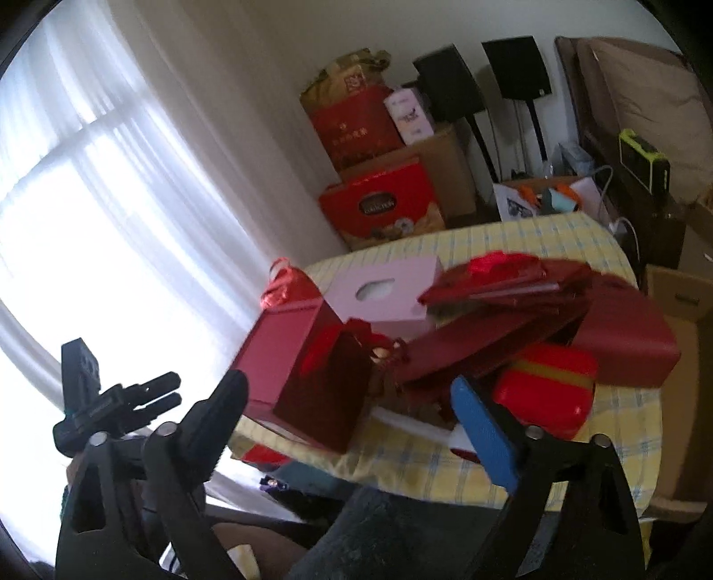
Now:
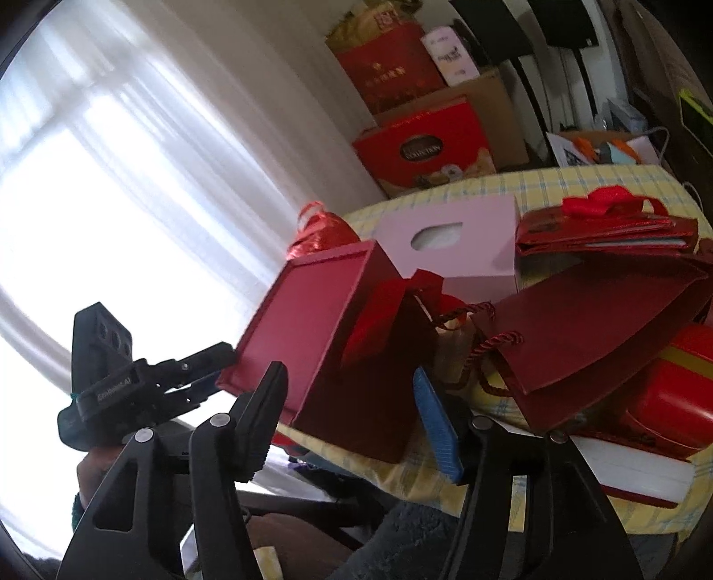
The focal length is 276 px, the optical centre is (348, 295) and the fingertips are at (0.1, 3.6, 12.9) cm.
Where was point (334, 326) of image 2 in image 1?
[293, 358]
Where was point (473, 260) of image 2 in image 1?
[400, 307]
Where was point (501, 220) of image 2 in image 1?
[424, 276]
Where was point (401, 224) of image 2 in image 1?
[350, 279]
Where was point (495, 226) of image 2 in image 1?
[418, 281]
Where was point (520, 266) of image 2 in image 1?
[437, 310]
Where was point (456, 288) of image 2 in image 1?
[386, 328]
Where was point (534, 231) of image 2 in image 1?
[435, 288]
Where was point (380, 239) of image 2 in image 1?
[331, 294]
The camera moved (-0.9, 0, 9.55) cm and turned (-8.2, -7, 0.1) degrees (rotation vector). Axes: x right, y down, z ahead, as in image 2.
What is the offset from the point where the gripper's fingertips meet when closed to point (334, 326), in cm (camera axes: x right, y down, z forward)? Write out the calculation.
Same point in image 1: (293, 358)
Lens distortion: too large to triangulate
Depth: about 15.1 cm
Right of the camera = (x - centre x) * depth / focal length = (334 - 348) * 15.1 / 276 = -0.8 cm
Down from the camera = (y - centre y) * depth / focal length = (326 - 295) * 15.1 / 276 = 1.7 cm
From the fingertips = (right, down, depth) - fingertips = (-0.8, 1.7, 15.1) - (0.1, 3.6, 12.9) = (-0.9, -1.9, 2.2) cm
Between the fingers? no
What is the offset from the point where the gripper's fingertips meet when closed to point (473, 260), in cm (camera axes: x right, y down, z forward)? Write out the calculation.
Same point in image 1: (400, 307)
Lens distortion: too large to triangulate
Depth: about 21.8 cm
Right of the camera: about 10.7 cm
Down from the camera: about -3.0 cm
From the fingertips = (right, down, depth) - fingertips = (10.7, -3.0, 21.8) - (0.1, 3.6, 12.9) = (10.6, -6.6, 8.9) cm
Between the fingers? no
